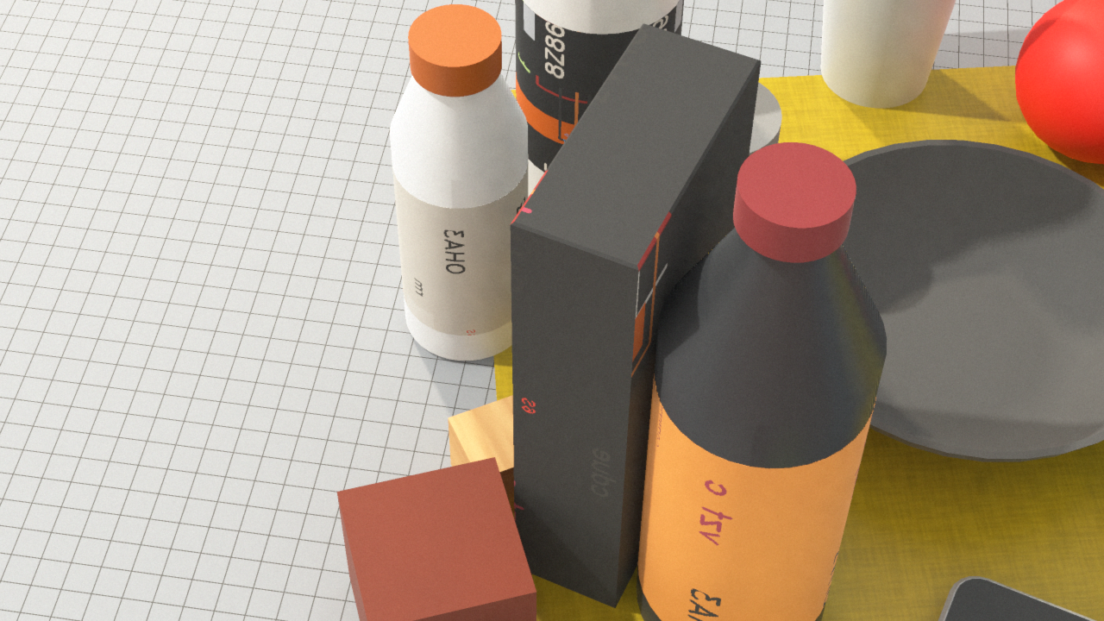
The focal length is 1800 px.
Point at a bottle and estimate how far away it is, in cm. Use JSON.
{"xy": [761, 404], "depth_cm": 47.9}
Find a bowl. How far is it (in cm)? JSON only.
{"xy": [982, 297], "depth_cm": 68.7}
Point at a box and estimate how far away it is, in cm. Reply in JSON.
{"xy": [612, 292], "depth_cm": 48.1}
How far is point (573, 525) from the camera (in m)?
0.576
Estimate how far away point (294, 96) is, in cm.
76.2
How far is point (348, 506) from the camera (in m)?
0.567
